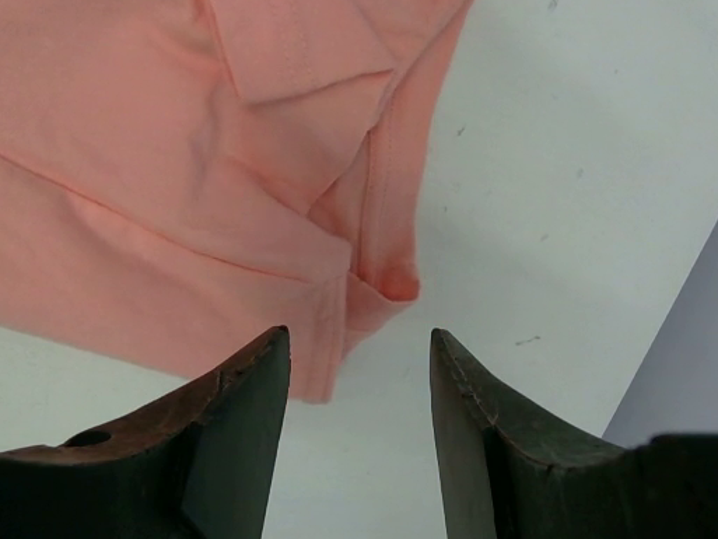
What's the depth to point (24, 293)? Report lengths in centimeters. 18.7 cm
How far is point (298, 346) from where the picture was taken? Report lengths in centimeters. 24.2 cm
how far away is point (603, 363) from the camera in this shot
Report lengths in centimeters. 36.7 cm
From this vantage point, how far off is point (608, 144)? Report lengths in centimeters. 30.2 cm
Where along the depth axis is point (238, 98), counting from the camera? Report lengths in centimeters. 19.4 cm
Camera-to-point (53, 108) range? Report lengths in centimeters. 17.3 cm
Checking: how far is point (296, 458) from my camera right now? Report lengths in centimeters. 28.2 cm
